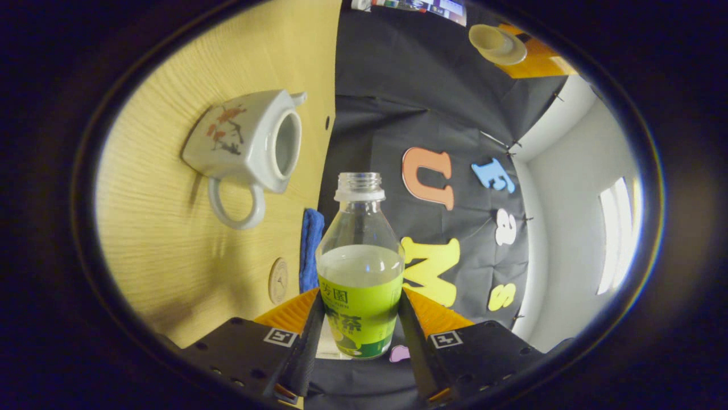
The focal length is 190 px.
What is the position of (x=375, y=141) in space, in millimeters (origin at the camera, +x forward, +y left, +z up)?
(823, -43, 372)

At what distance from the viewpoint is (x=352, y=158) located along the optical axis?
769 mm

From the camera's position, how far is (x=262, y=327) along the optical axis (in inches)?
2.46

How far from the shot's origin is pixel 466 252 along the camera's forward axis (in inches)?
30.24

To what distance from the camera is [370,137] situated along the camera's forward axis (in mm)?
826

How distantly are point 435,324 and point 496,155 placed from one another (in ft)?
4.956

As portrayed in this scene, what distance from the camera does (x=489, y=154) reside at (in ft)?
3.500

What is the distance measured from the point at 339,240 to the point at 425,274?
0.695m

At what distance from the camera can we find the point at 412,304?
0.350 feet

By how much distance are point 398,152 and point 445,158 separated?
0.297m

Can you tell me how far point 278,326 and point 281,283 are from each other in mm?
262

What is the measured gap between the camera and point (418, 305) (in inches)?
4.12

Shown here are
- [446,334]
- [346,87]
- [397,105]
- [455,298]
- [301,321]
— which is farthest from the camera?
[397,105]

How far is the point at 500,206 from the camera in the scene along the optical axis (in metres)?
0.935

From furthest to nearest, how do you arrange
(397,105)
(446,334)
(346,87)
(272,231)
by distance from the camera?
(397,105) → (346,87) → (272,231) → (446,334)

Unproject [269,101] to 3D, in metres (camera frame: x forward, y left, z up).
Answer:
(0.077, 0.056, 0.071)

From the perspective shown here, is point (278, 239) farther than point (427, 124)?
No

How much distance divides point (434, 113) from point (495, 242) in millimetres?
997

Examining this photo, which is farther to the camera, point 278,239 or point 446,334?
point 278,239

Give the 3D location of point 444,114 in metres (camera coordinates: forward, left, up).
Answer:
(0.995, -0.531, 0.733)

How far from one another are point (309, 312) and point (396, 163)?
2.633ft

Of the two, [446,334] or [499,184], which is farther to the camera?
[499,184]

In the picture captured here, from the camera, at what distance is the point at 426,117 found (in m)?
0.973
